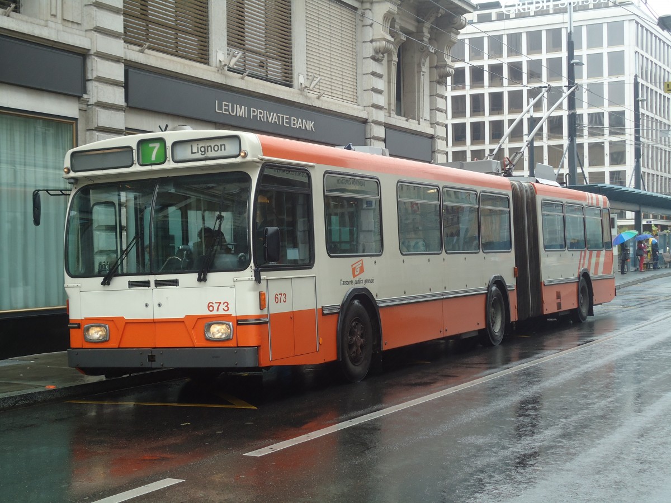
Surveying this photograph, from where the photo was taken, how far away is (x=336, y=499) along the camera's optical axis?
5.50m

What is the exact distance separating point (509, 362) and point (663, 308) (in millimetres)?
11164

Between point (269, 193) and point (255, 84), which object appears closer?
point (269, 193)

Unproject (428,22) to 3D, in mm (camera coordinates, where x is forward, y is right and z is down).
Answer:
(24875, 2667, -6600)

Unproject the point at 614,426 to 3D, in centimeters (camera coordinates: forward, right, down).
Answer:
(758, 245, 154)

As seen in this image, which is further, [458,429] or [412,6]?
[412,6]

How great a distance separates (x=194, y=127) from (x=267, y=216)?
27.8 ft

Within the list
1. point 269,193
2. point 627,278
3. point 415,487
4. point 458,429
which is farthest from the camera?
point 627,278

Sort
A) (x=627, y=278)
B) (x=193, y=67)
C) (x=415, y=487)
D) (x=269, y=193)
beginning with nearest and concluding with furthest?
(x=415, y=487), (x=269, y=193), (x=193, y=67), (x=627, y=278)

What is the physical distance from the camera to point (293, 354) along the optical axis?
9383mm

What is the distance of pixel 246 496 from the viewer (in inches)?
220

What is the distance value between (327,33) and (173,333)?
1413 centimetres

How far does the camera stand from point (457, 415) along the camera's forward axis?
8289 millimetres

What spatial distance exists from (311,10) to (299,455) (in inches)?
636

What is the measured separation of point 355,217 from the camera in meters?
10.7

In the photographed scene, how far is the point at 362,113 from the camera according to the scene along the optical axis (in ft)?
74.2

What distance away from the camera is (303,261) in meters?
9.70

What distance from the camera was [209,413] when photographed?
8883 millimetres

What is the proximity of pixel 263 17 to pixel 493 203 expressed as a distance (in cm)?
762

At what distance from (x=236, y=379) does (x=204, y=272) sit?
2853mm

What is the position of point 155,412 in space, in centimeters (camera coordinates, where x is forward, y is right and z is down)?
(912, -190, 170)

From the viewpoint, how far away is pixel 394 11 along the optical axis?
22938 millimetres
